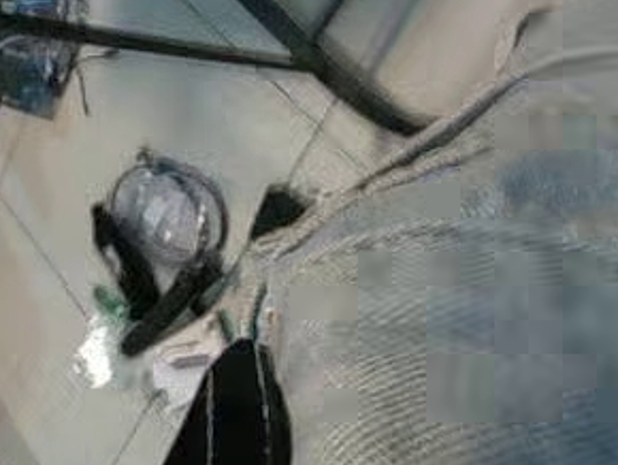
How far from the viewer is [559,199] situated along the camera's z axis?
99 millimetres

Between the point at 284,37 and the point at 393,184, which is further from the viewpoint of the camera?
the point at 284,37

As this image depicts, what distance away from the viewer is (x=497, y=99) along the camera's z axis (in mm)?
126

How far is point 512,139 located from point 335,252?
29 millimetres

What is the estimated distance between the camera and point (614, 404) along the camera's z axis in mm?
81

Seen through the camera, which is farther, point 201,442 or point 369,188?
point 369,188

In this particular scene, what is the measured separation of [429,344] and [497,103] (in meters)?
0.054

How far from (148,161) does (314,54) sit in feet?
1.249

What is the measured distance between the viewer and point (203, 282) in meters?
1.157

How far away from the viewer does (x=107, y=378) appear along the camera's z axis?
1.284m

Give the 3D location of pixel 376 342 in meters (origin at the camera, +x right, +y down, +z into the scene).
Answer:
(0.006, 0.010, 0.082)

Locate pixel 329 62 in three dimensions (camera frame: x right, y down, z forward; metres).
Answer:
(0.020, -0.178, 0.923)

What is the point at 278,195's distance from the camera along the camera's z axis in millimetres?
1068

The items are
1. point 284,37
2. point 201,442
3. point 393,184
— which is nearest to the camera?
point 201,442

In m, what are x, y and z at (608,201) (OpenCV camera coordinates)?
(0.033, -0.003, 0.101)

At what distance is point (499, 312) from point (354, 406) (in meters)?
0.017

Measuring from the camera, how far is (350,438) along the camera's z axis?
0.244 feet

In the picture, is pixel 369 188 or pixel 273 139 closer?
pixel 369 188

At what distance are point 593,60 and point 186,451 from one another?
0.287 ft

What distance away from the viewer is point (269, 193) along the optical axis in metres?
1.078

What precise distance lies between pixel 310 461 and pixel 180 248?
1.129 metres

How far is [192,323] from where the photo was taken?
118.6cm

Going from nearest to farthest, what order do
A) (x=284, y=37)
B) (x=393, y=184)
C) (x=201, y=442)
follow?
(x=201, y=442) < (x=393, y=184) < (x=284, y=37)
